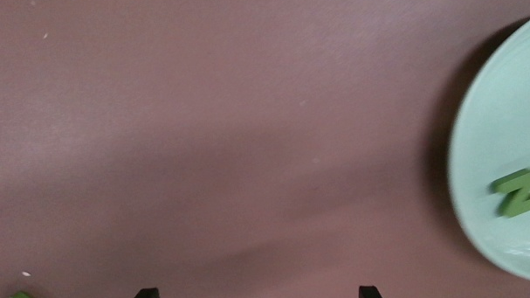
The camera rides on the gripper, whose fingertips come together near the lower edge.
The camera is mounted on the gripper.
Prompt: How far am I from the pale mint green plate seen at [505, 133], measured at the fingertips? Answer in inches.
Response: 8.2in

